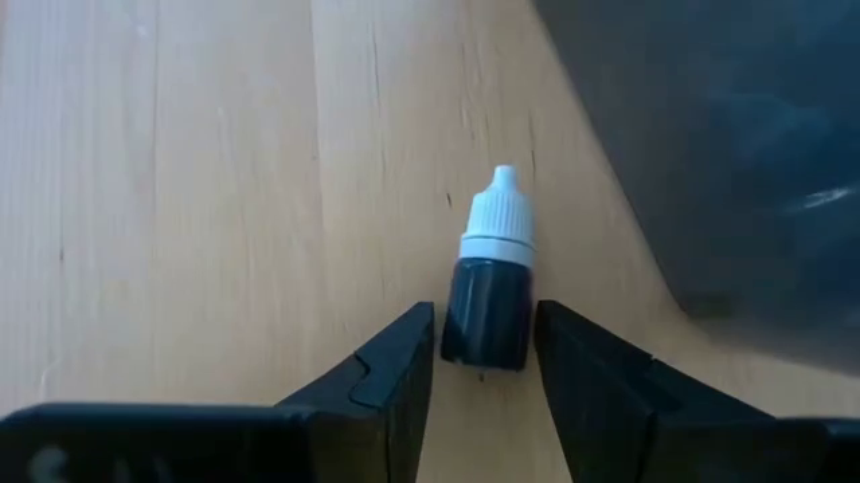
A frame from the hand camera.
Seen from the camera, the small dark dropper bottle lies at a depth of 9 centimeters.
